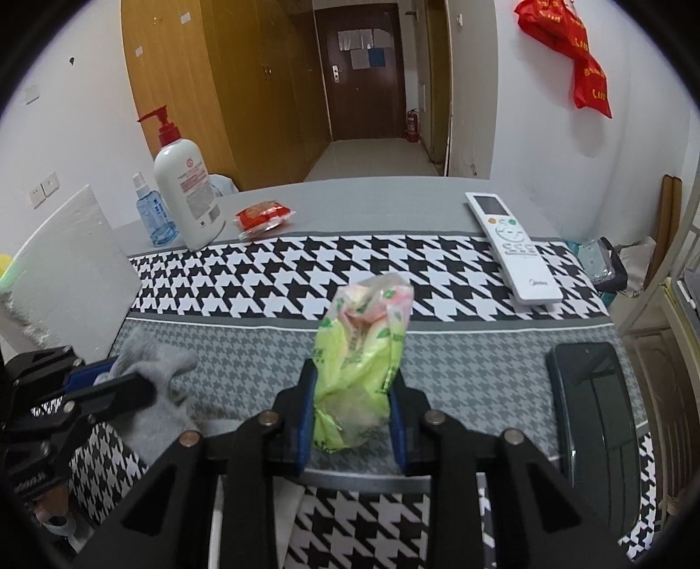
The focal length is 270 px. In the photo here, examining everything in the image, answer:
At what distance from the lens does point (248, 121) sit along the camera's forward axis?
4.124ft

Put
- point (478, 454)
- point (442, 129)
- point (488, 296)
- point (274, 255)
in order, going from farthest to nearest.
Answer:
point (442, 129) → point (274, 255) → point (488, 296) → point (478, 454)

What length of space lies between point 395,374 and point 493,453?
0.157 feet

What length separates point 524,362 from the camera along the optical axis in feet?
0.538

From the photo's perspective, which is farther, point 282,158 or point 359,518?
point 282,158

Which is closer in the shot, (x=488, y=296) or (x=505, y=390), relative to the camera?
(x=505, y=390)

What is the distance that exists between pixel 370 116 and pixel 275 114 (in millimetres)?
1936

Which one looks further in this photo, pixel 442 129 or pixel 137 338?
pixel 442 129

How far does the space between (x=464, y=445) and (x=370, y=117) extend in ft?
12.491

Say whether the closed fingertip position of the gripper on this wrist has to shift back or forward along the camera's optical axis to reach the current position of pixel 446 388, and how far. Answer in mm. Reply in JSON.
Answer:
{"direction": "forward", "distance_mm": 33}

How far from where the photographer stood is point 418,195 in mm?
342

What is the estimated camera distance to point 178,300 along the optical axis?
25.2cm

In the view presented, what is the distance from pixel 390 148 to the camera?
2.813 meters

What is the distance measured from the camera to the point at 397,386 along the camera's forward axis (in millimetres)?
96

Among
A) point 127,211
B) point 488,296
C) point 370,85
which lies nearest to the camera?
point 488,296

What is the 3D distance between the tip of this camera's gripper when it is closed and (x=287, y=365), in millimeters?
77

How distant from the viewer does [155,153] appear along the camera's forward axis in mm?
1122

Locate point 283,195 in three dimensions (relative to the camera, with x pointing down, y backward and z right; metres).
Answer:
(-0.159, -0.387, -0.104)

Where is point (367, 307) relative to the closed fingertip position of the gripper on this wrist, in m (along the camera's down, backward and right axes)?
(-0.033, 0.012, 0.006)

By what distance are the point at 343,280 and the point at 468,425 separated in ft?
0.522

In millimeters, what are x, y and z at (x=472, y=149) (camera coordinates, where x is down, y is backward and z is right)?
(-811, -1191, 663)

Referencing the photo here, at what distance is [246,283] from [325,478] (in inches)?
7.66

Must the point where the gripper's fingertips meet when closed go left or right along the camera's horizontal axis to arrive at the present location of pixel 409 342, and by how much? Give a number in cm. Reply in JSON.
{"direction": "right", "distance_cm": 4.1}

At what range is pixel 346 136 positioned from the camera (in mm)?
3212

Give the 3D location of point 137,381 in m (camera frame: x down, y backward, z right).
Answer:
(0.039, -0.093, -0.101)

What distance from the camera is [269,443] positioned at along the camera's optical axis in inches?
2.79

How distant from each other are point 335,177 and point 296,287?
2339mm
